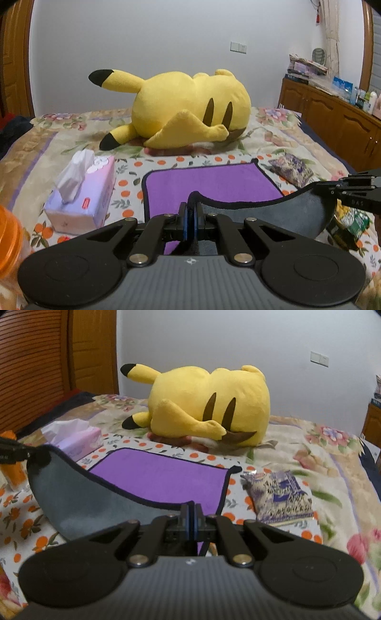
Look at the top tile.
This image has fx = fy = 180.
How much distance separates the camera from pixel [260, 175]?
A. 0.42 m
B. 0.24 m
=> A. 0.42 m
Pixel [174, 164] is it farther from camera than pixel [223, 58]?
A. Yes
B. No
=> B. No
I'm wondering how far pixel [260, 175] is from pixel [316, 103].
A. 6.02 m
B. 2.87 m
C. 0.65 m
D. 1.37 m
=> D. 1.37 m
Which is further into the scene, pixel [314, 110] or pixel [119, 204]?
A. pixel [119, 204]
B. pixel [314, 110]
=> B. pixel [314, 110]
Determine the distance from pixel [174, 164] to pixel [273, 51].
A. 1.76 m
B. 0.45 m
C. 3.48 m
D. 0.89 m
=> A. 1.76 m
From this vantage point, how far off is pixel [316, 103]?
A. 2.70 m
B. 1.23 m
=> B. 1.23 m
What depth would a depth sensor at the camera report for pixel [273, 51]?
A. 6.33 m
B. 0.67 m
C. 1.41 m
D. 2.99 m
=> C. 1.41 m
